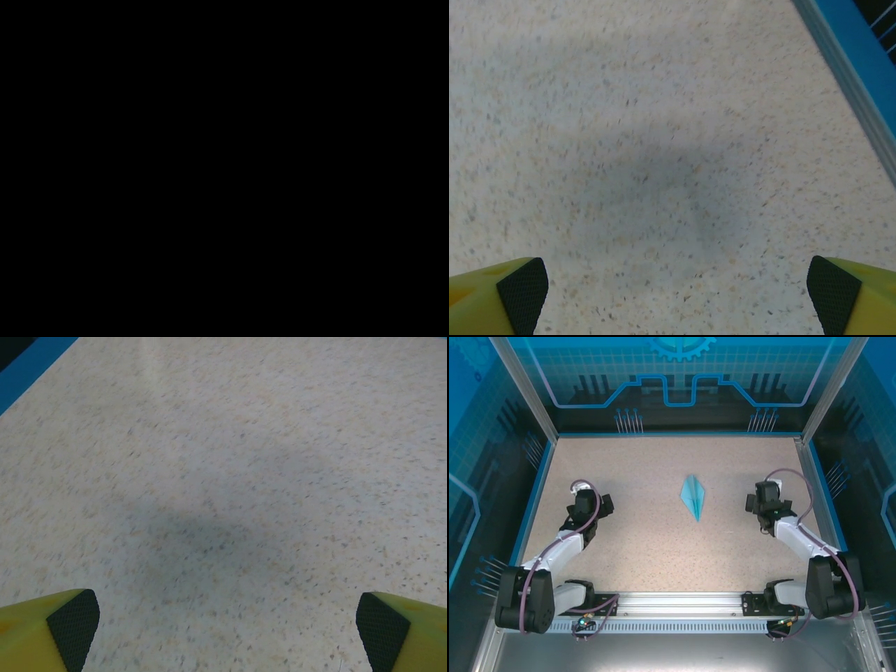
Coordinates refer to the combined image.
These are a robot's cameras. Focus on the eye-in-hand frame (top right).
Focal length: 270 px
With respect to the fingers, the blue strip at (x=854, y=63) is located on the right.
